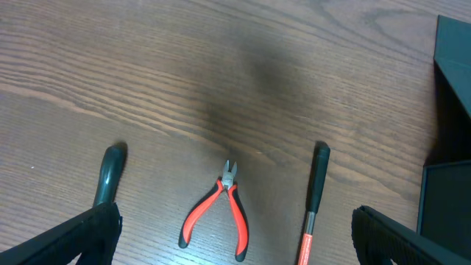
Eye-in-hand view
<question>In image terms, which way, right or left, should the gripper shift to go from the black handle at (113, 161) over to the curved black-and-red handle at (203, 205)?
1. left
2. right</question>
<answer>2. right</answer>
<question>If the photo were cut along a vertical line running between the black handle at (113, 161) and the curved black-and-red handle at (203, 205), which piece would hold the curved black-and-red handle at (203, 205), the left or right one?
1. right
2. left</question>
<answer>1. right</answer>
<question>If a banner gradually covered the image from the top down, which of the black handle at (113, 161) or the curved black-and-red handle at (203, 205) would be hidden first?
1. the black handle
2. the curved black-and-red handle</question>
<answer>1. the black handle</answer>
